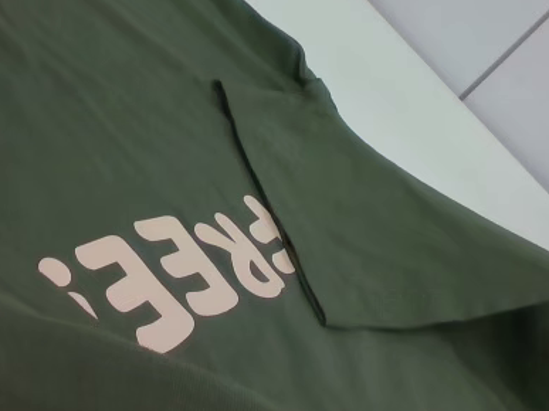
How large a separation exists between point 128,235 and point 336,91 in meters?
0.345

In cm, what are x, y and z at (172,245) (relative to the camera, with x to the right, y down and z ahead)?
(-4.5, 1.8, 38.3)

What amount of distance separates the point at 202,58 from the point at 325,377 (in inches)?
8.99

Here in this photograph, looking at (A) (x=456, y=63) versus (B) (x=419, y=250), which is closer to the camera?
(B) (x=419, y=250)

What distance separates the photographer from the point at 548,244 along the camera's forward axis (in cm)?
76.4

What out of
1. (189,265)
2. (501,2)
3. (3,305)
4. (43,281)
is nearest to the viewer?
(3,305)

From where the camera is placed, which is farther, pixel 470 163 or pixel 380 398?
pixel 470 163

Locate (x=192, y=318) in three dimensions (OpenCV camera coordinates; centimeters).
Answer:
(-3.4, 4.6, 35.8)

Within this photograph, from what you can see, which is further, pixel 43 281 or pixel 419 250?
pixel 419 250

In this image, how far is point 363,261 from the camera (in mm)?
486

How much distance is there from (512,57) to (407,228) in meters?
0.428

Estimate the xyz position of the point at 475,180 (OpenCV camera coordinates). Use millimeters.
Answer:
(174, -22, 755)

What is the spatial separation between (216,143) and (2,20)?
0.129m

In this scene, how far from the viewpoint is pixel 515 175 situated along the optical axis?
0.849 m

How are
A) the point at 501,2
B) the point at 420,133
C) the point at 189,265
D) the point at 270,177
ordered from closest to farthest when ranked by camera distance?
the point at 189,265 < the point at 270,177 < the point at 420,133 < the point at 501,2

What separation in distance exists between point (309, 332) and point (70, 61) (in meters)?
0.180

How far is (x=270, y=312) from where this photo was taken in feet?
1.309

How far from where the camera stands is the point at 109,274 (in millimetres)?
342

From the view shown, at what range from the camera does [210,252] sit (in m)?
0.400

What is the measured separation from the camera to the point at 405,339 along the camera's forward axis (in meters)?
0.465

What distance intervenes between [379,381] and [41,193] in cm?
18.4

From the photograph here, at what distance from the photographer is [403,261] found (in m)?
0.506

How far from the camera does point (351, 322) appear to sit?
17.14 inches
